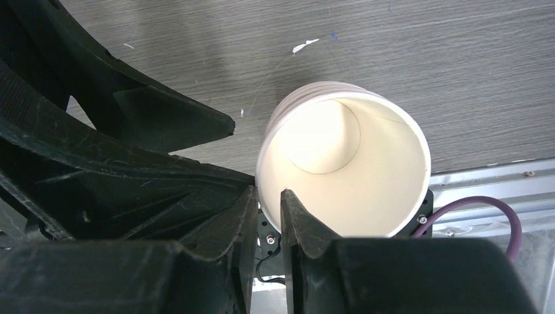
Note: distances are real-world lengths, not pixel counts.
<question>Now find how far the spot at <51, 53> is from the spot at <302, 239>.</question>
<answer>Estimated: 141 mm.</answer>
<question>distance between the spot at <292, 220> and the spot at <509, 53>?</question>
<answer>roughly 308 mm</answer>
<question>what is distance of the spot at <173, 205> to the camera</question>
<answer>Roughly 128 mm from the viewpoint.</answer>
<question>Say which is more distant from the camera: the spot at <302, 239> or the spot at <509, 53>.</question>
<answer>The spot at <509, 53> is more distant.</answer>
